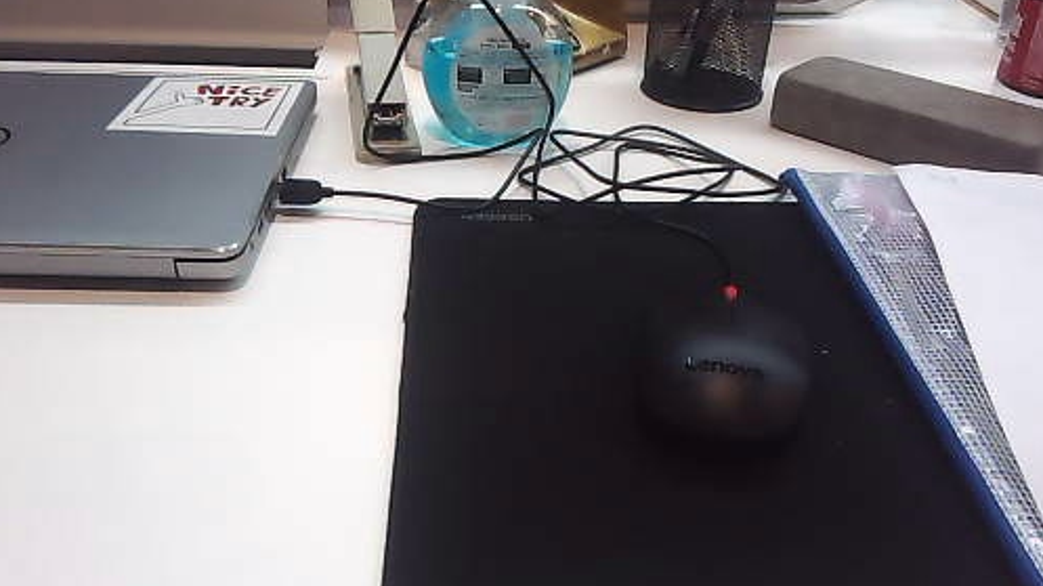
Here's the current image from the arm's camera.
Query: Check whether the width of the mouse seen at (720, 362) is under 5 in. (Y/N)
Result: Y
